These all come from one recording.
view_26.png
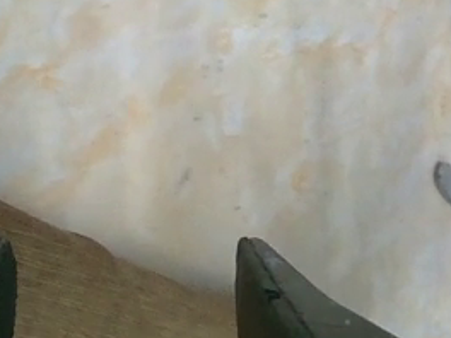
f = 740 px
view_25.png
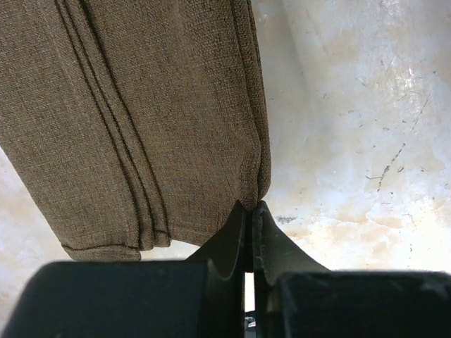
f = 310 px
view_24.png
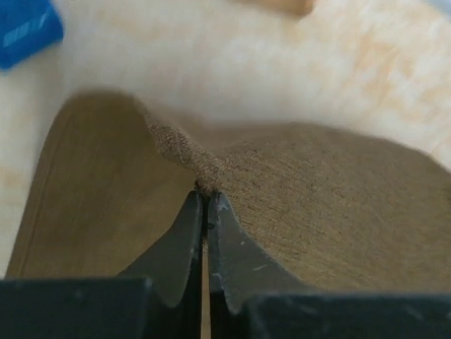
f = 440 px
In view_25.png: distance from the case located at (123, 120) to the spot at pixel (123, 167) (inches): 1.2
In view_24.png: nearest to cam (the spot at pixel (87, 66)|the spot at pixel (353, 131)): spot at pixel (87, 66)
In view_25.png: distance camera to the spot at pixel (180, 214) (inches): 7.7
